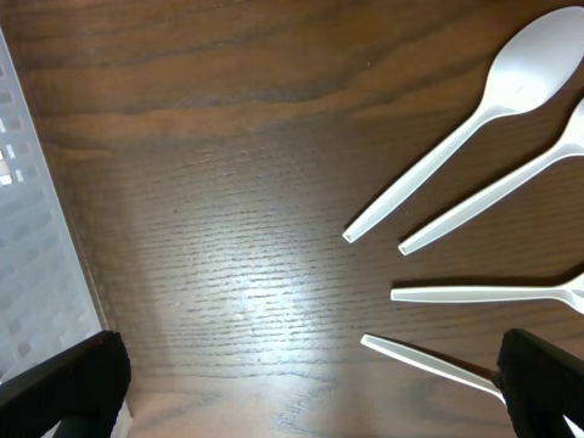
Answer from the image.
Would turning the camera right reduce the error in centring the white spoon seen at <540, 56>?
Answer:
Yes.
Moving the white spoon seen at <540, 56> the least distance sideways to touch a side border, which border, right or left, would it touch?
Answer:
Right.
